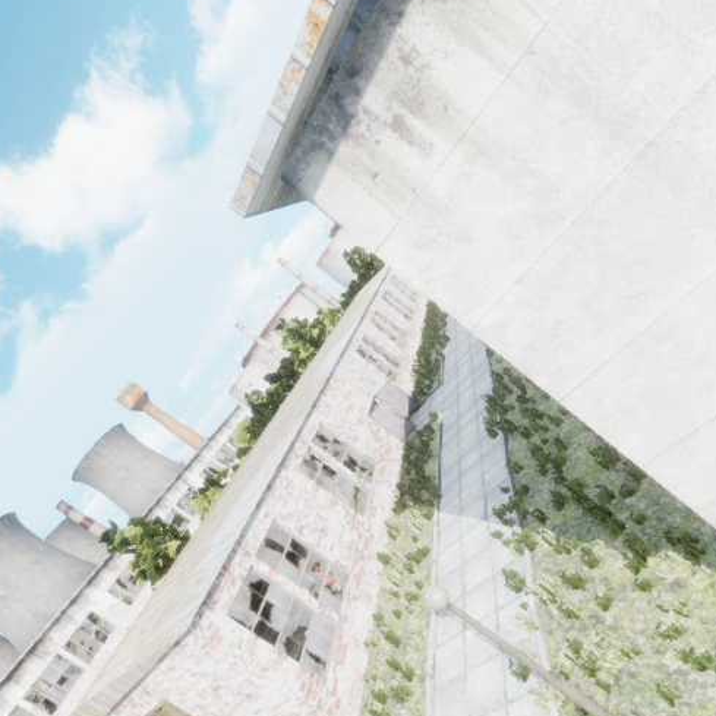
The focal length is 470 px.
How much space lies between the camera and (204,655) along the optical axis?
10.7m

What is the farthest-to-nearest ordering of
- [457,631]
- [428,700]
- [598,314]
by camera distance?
[457,631], [428,700], [598,314]

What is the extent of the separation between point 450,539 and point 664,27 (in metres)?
12.2

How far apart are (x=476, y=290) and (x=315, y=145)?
2.27m

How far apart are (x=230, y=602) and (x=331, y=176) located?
10798mm

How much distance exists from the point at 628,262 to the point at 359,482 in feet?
50.2

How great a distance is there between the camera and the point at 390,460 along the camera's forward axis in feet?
69.9

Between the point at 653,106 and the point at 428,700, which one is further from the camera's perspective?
the point at 428,700

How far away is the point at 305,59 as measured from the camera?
13.8ft

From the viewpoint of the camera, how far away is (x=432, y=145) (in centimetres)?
484

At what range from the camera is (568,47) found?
4.40m

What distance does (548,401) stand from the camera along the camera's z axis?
1416 centimetres

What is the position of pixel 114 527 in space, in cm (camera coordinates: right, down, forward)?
(-1554, 1091, 2839)

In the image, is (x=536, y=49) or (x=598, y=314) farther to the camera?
(x=598, y=314)

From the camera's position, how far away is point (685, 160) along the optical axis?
4.54m

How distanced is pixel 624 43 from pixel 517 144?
105cm

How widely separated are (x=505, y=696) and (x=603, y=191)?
8482 mm

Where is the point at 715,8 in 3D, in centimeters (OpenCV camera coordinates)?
(285, -278, 415)

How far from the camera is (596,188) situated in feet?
15.5

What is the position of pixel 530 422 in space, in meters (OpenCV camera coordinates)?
(4.89, 1.90, 13.44)

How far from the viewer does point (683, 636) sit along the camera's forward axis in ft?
21.3

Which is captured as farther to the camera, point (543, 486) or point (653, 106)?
point (543, 486)

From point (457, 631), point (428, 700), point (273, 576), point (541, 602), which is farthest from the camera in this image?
point (273, 576)
